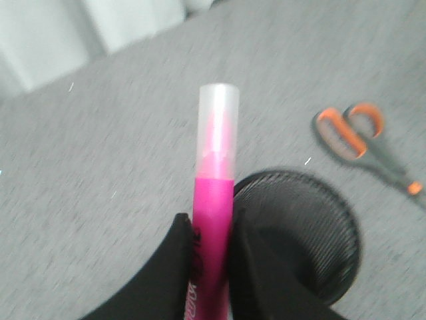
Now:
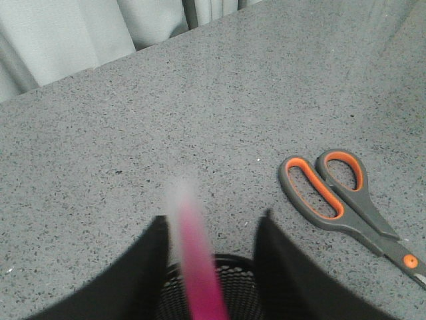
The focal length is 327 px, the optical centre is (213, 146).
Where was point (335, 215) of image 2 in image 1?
[357, 155]
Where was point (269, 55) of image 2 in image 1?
[303, 21]
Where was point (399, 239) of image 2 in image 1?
[407, 174]
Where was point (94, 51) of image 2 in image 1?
[152, 22]
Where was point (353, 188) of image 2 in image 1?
[373, 134]
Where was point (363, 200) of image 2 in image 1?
[380, 143]
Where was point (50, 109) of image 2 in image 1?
[122, 72]
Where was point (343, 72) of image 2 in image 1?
[370, 36]
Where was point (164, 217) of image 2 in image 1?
hidden
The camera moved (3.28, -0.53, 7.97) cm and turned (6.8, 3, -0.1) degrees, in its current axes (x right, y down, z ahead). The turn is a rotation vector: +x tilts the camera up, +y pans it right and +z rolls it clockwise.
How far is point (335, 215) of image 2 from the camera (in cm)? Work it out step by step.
Match in image 1: (357, 155)
Lens distortion: small
Corrected for the turn = (357, 155) rotated by (-6.8, -3, 0.1) degrees = (338, 194)
Disparity in y = 194 − 215 = -21 px
Pixels from centre = 194 − 146 = 48 px
Depth = (focal length × move down − pixels from centre × move ahead) / disparity = (327 × (-0.53) − 48 × 7.97) / (-21) = (-173.31 − 382.56) / (-21) = -555.87 / (-21) = 26.5 cm
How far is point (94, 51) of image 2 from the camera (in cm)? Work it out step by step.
Match in image 1: (152, 22)
Lens distortion: small
Corrected for the turn = (152, 22) rotated by (-6.8, -3, 0.1) degrees = (137, 63)
Disparity in x = 137 − 94 = 43 px
Pixels from centre = 137 − 213 = -76 px
Depth = (focal length × move right − pixels from centre × move ahead) / disparity = (327 × 3.28 − (-76) × 7.97) / 43 = (1072.56 − (-605.72)) / 43 = 1678.28 / 43 = 39.0 cm
